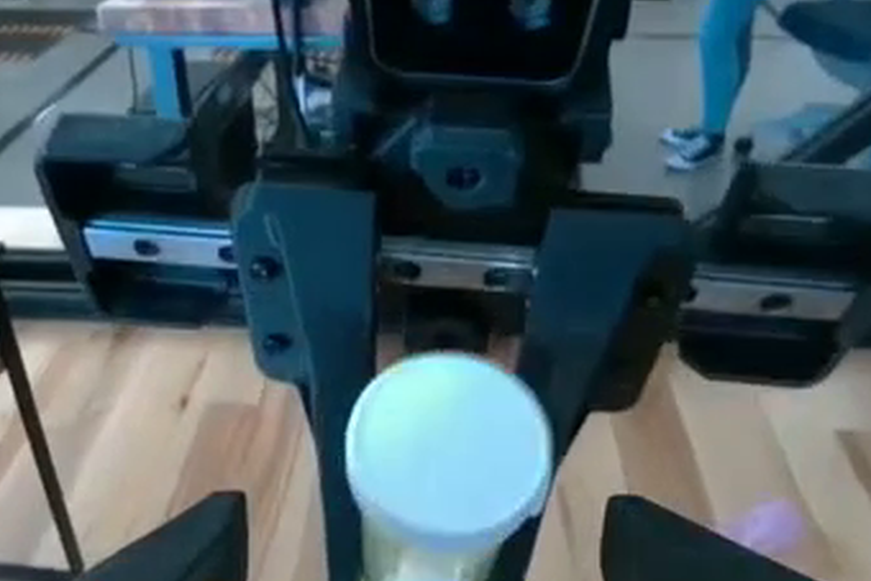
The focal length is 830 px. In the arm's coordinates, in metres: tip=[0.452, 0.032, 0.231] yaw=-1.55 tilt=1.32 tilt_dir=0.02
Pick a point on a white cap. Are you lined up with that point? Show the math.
White cap: pixel (449, 446)
Spot straight below the gripper: (443, 535)
Offset right in the image ≈ 0.001 m
Offset up in the image ≈ 0.005 m
Image right, in the arm's axes = (cos(yaw), sin(yaw)) = (cos(-1.55), sin(-1.55)) = (0.021, -1.000)
Image up, in the arm's axes = (-sin(yaw), cos(yaw)) = (1.000, 0.021)
Move = offset right × image right + offset up × image up = 0.001 × (0.021, -1.000) + 0.005 × (1.000, 0.021) = (0.005, -0.001) m
New position = tip + move = (0.452, 0.032) + (0.005, -0.001) = (0.457, 0.031) m
Distance to move = √(0.005² + (-0.001)²) = 0.005 m
Lined up (within 0.02 m)? 0.005 < 0.02, so yes
